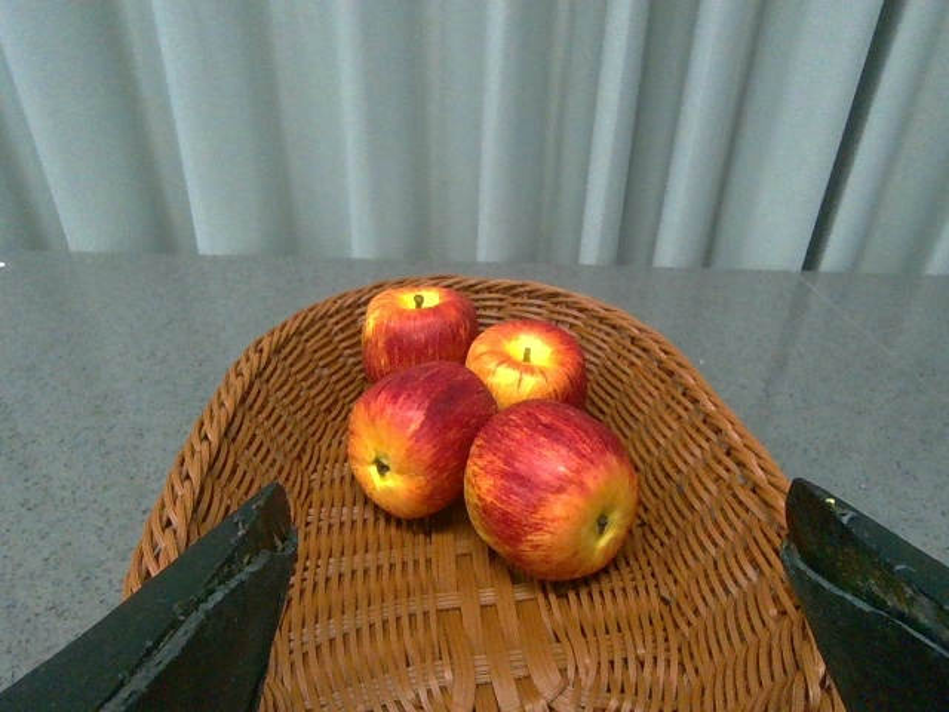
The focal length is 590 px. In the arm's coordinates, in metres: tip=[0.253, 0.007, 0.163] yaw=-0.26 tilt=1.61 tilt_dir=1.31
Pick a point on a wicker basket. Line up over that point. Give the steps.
Wicker basket: at (697, 445)
Where the gripper would land: below the image
Offset right in the image ≈ 0.098 m
Offset up in the image ≈ 0.145 m
Image right, in the arm's axes = (cos(yaw), sin(yaw)) = (cos(-0.26), sin(-0.26)) = (0.966, -0.257)
Image up, in the arm's axes = (-sin(yaw), cos(yaw)) = (0.257, 0.966)
Move = offset right × image right + offset up × image up = 0.098 × (0.966, -0.257) + 0.145 × (0.257, 0.966) = (0.132, 0.115) m
New position = tip + move = (0.253, 0.007) + (0.132, 0.115) = (0.385, 0.122) m
Length of the move = √(0.132² + 0.115²) = 0.175 m
Lined up before moving (within 0.02 m)? 0.175 ≥ 0.02, so no
